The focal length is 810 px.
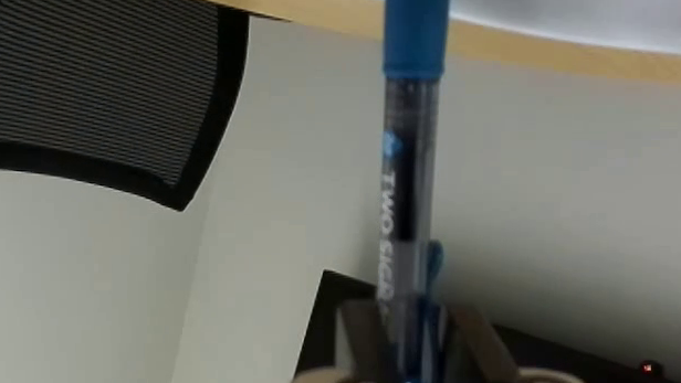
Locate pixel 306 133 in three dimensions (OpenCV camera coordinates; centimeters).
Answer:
(-7.6, -12.7, 179.5)

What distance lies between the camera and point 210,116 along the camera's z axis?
1.220 meters

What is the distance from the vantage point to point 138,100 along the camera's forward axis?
111.5 centimetres

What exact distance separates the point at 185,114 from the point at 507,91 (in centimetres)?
63.0

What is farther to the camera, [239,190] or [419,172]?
[239,190]

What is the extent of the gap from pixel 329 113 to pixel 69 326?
731 millimetres

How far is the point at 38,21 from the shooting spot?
3.102 ft

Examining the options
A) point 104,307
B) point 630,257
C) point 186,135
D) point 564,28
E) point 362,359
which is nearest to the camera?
point 362,359

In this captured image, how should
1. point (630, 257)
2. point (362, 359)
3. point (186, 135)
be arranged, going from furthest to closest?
1. point (630, 257)
2. point (186, 135)
3. point (362, 359)

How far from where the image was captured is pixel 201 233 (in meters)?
1.938

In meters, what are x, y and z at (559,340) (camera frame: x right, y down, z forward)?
(0.369, 0.254, 1.401)

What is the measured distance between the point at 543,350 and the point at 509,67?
0.511 meters

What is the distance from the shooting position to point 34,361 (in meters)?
1.659

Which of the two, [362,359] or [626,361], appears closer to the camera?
[362,359]

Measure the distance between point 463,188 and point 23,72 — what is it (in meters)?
0.857

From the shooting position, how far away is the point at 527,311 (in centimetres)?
144.2

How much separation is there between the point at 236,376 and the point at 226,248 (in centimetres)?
30.2

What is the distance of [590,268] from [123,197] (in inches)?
37.90

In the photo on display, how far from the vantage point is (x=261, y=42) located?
190.5cm

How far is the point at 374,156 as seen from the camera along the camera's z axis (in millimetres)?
1684

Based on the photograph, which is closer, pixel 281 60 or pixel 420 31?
pixel 420 31

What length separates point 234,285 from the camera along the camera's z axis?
186.9cm

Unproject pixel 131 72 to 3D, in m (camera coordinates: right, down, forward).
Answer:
(-0.282, -0.160, 1.087)
